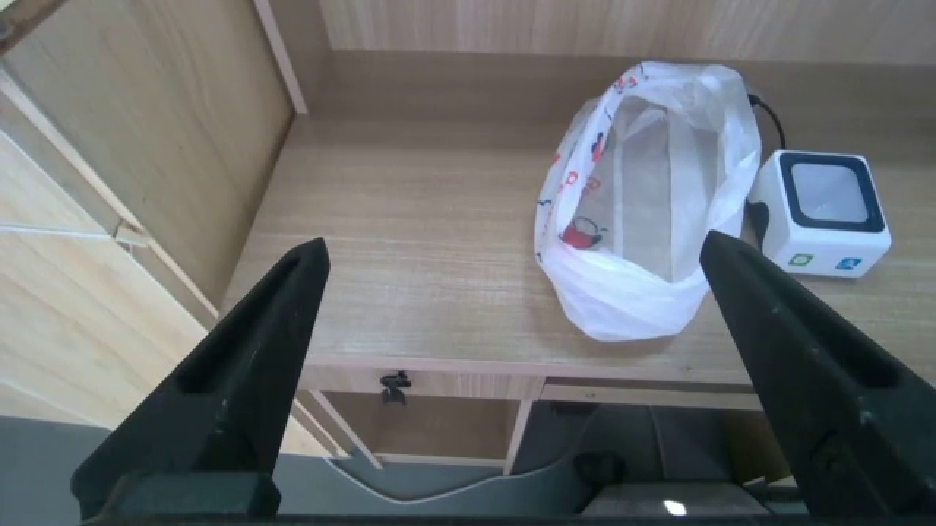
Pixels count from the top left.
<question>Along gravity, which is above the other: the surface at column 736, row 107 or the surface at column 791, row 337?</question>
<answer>The surface at column 791, row 337.</answer>
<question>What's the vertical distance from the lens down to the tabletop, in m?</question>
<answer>About 0.397 m.</answer>
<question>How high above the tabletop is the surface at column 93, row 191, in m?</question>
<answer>About 0.138 m.</answer>
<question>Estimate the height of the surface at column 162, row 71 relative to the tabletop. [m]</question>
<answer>About 0.162 m.</answer>
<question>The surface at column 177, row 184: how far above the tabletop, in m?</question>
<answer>About 0.088 m.</answer>
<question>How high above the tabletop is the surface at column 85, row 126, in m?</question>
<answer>About 0.179 m.</answer>
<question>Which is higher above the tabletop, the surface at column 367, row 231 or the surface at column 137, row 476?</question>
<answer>The surface at column 137, row 476.</answer>
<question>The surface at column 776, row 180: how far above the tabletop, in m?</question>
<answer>About 0.058 m.</answer>
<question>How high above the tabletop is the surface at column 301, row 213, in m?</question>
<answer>About 0.000 m.</answer>
